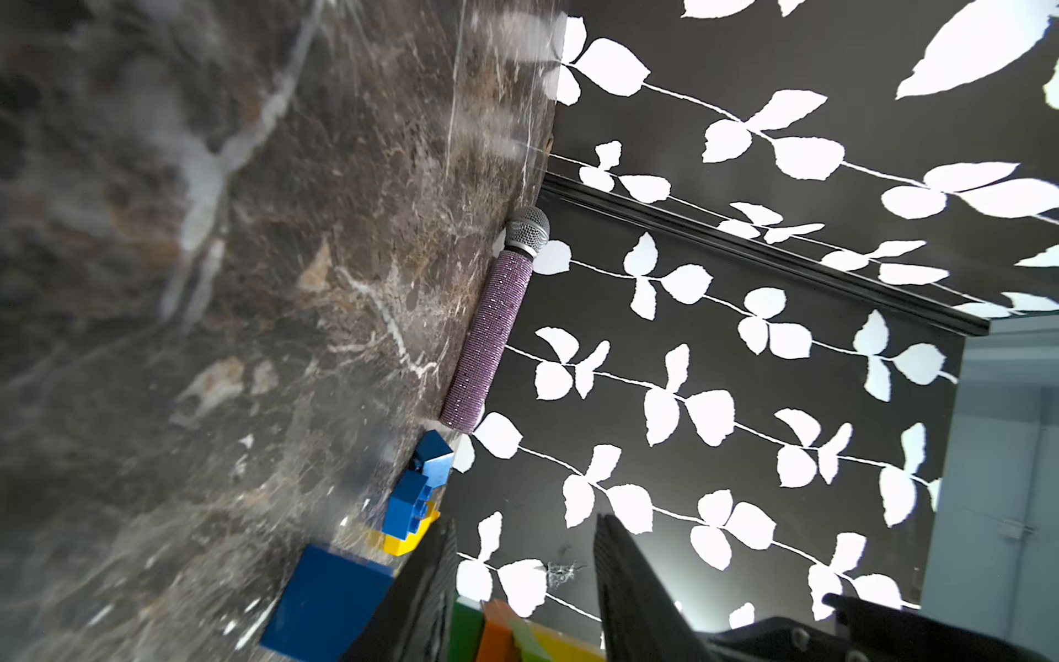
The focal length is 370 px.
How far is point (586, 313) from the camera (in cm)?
77.9
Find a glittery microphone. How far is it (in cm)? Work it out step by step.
Location: (527, 222)
Edges: (456, 429), (535, 207)
Apparent size = √((535 − 456)² + (429 − 207)²) = 236 px
Real size ≈ 23.4 cm
Depth = focal length × real size ÷ apparent size = 370 × 23.4 ÷ 236 = 36.7 cm
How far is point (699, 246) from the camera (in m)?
0.79
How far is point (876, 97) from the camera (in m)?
0.41
